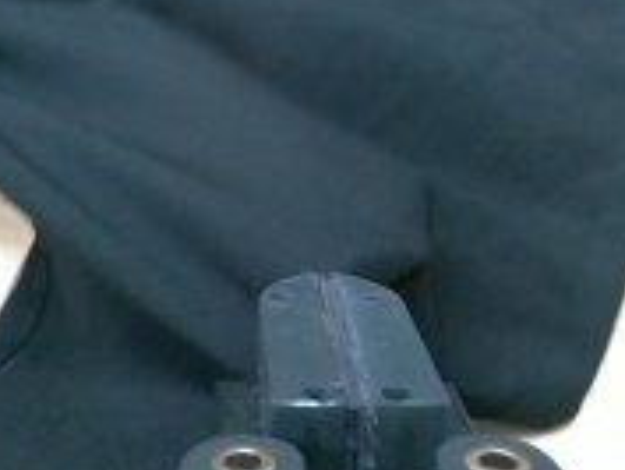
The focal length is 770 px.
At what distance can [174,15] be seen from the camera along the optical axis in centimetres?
26.9

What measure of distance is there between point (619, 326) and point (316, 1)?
14.6 centimetres

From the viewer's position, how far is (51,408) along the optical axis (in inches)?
7.77

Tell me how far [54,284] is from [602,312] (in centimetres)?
15.0

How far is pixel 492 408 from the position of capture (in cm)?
18.4

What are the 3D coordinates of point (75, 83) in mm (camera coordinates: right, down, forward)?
(-74, -47, 239)

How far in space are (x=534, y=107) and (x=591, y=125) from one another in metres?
0.02

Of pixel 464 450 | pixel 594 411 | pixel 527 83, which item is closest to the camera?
pixel 464 450

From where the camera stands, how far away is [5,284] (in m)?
0.23

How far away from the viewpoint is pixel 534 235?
0.22 metres

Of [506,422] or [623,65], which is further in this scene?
[623,65]

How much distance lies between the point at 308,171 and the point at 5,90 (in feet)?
0.33

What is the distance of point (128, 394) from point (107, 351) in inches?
0.57

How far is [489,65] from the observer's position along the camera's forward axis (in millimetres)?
250

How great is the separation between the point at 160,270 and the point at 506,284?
9.1 centimetres

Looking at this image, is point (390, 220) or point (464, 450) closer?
point (464, 450)

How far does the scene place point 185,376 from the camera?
19.5cm

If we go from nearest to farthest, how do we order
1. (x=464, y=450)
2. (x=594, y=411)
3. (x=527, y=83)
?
(x=464, y=450) < (x=594, y=411) < (x=527, y=83)

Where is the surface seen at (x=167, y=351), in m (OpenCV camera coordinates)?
(-0.038, 0.030, 0.197)

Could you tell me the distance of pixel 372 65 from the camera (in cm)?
25.4

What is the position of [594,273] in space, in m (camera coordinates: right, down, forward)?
(0.073, 0.010, 0.206)

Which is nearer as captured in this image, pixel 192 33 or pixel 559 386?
pixel 559 386

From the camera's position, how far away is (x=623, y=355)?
0.631 ft
